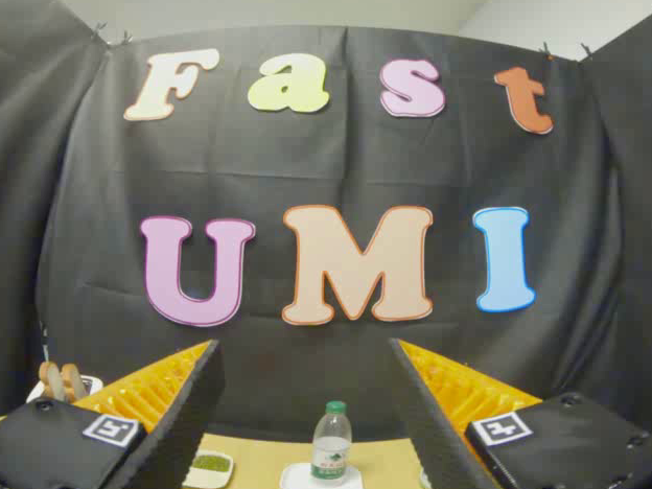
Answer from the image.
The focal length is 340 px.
In camera coordinates, the surface at [330, 428] has a depth of 46.8 cm.
In camera coordinates, the surface at [361, 281] has a depth of 77.0 cm.
In camera coordinates, the surface at [563, 198] has a depth of 76.0 cm.
